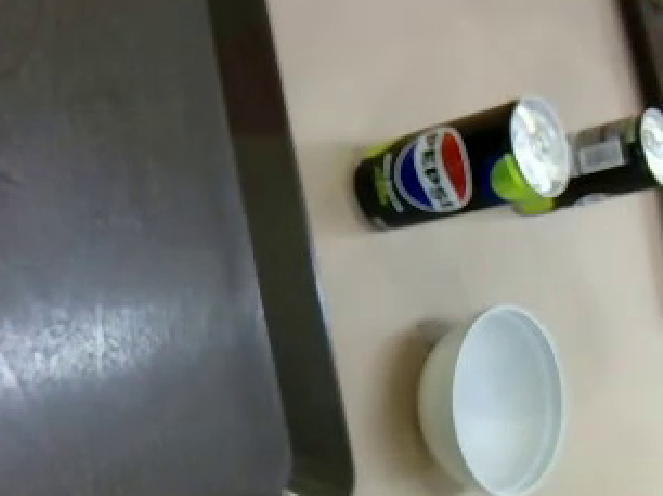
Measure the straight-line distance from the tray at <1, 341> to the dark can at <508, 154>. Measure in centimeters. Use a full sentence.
The tray at <1, 341> and the dark can at <508, 154> are 24.7 centimeters apart.
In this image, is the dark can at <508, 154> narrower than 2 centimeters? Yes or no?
no
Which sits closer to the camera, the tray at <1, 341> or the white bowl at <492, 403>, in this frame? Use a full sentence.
Weighing the tray at <1, 341> against the white bowl at <492, 403> for camera distance, the nearer is the tray.
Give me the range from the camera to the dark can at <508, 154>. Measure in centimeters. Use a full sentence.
Measured from the camera, the dark can at <508, 154> is 36.5 centimeters away.
